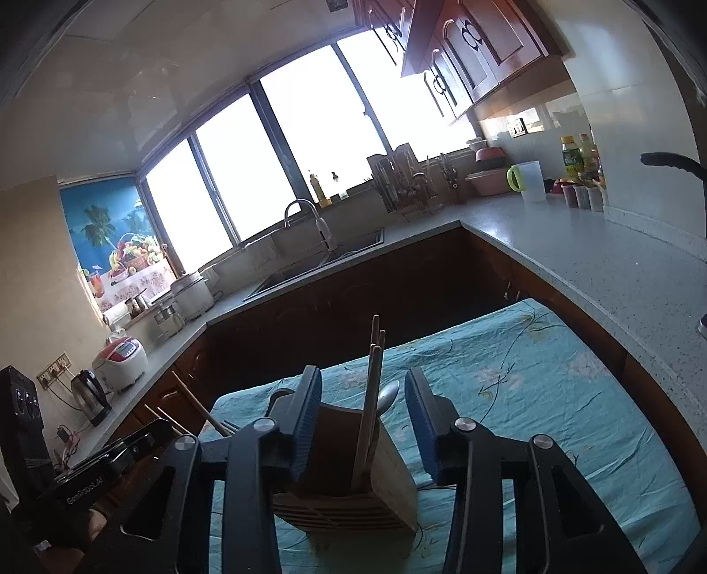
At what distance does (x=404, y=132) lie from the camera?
54.86 inches

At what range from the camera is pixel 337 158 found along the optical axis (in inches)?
58.20

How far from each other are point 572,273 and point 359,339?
962 mm

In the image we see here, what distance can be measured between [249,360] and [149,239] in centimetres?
134.0

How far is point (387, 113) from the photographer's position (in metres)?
1.35

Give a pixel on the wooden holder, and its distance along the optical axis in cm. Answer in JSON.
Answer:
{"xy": [389, 481], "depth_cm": 17.6}

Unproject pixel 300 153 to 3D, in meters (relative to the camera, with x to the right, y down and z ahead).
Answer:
(-0.360, -0.915, 1.475)

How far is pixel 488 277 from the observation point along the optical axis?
0.86 metres

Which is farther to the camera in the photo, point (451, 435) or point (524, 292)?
point (524, 292)

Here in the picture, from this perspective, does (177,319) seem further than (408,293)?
Yes

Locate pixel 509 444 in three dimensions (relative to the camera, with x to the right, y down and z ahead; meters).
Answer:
(0.046, 0.044, 0.066)

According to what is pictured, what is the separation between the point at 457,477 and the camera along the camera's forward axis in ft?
0.20

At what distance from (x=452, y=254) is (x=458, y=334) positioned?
0.67m

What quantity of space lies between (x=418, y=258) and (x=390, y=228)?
1.100ft

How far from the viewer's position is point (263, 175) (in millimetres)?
1543

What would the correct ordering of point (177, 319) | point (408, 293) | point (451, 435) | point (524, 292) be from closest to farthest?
point (451, 435)
point (524, 292)
point (408, 293)
point (177, 319)

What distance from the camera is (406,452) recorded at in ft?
0.93

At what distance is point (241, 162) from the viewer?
1.51m

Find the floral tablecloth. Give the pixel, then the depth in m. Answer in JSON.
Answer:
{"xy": [553, 398], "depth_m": 0.247}
